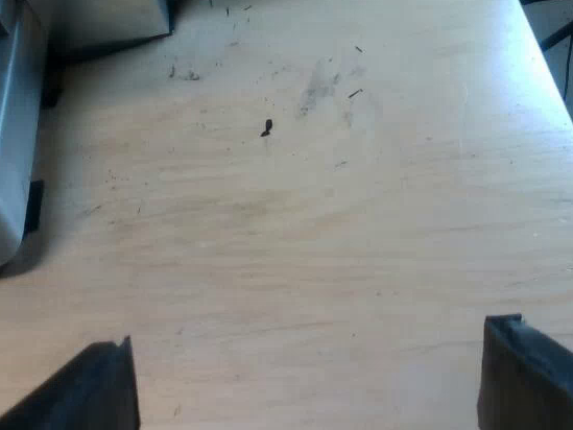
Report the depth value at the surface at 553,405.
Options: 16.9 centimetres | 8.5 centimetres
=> 8.5 centimetres
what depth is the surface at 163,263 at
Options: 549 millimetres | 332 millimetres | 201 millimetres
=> 332 millimetres
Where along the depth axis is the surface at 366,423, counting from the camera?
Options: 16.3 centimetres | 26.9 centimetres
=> 26.9 centimetres
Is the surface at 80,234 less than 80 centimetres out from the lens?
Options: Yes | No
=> Yes
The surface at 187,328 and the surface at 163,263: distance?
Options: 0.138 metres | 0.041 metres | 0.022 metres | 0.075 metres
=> 0.041 metres
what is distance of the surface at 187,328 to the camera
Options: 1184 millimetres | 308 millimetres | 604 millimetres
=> 308 millimetres
